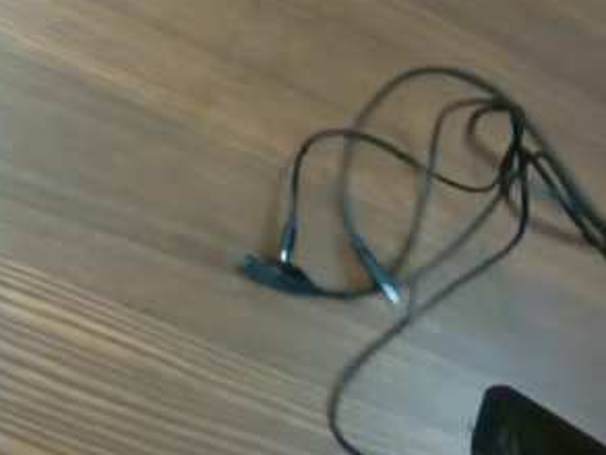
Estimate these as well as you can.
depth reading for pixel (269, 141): 44.2cm
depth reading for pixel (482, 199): 50.5cm
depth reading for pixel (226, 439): 42.1cm
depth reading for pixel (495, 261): 50.6cm
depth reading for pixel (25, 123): 38.0cm
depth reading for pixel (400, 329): 47.3cm
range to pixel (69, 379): 38.5cm
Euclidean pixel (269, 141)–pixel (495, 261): 18.9cm
